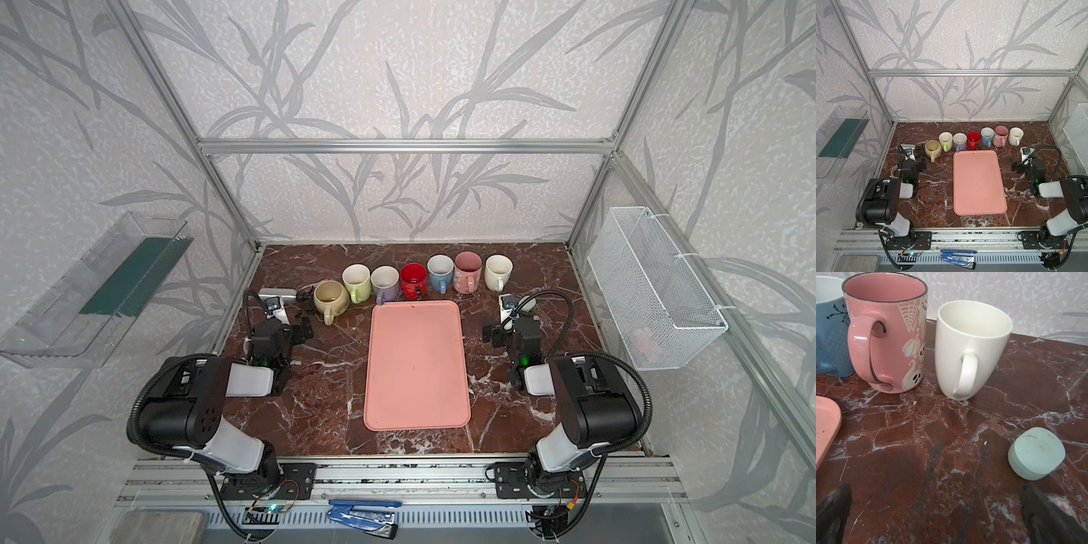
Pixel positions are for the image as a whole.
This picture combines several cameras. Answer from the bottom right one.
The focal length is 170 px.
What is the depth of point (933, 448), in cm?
19.2
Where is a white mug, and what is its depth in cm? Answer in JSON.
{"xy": [970, 347], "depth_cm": 16.3}
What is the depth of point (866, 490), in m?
0.159
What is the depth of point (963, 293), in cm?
38.5
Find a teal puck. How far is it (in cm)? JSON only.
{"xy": [1037, 452], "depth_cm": 17.1}
